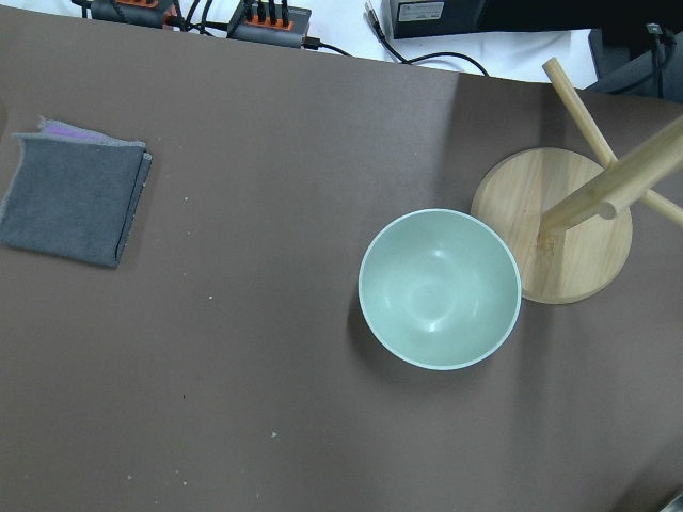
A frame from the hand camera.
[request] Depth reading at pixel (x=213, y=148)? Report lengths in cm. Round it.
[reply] 49 cm
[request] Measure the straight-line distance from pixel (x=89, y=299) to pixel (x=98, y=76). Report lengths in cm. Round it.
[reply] 23 cm
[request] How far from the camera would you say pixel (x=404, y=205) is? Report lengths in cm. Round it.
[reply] 48 cm
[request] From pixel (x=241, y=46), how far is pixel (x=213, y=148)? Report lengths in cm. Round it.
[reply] 12 cm
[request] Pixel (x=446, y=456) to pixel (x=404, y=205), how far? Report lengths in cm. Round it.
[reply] 23 cm
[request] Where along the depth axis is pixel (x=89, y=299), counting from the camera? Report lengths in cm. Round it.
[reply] 47 cm
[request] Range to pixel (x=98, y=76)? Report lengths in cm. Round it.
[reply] 51 cm
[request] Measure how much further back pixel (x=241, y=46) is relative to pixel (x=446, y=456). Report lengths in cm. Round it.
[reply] 8 cm
